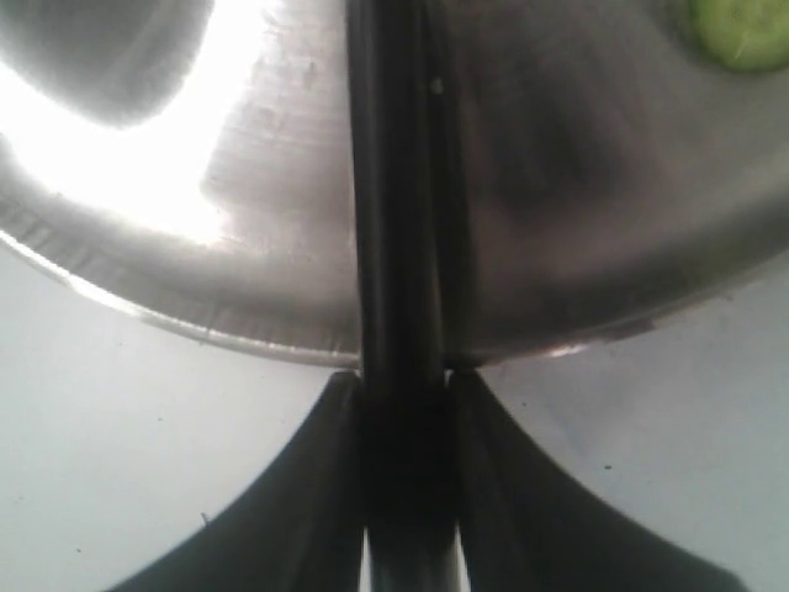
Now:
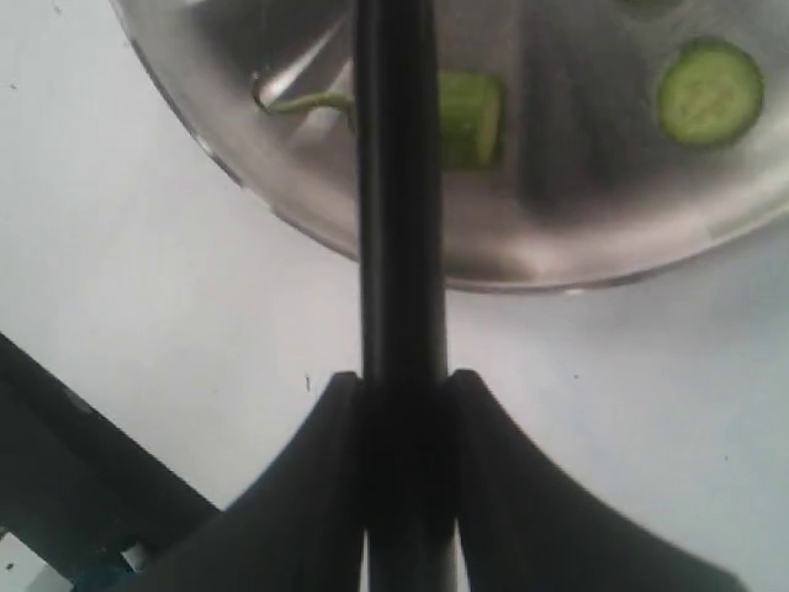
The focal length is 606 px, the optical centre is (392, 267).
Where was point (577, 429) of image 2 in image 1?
hidden
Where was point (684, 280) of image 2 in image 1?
[754, 294]
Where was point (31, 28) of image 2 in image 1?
out of view
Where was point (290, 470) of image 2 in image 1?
on the gripper
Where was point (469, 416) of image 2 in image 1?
on the gripper
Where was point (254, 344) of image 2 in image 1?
[130, 476]
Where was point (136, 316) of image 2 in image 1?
out of view
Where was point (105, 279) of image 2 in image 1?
out of view
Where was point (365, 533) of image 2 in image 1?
on the gripper
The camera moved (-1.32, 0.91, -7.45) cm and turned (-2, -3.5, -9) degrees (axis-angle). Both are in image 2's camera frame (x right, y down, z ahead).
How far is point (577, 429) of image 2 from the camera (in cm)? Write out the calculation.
In image 1: hidden, so can't triangulate
Depth by eye ~ 21.9 cm
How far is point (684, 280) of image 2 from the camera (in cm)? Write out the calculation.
In image 1: (754, 294)
Lens distortion: small
With the camera's turn undone = (754, 294) rotated by (2, 3.5, 9) degrees = (798, 335)
Shift in x = 798 - 684 = 114 px
Pixels from centre = 798 - 392 = 406 px
Depth = (focal length * move right - pixels from centre * move ahead) / shift = (606 * (-1.32) - 406 * (-7.45)) / 114 = (-799.92 - (-3024.7)) / 114 = 2224.78 / 114 = 19.5 cm
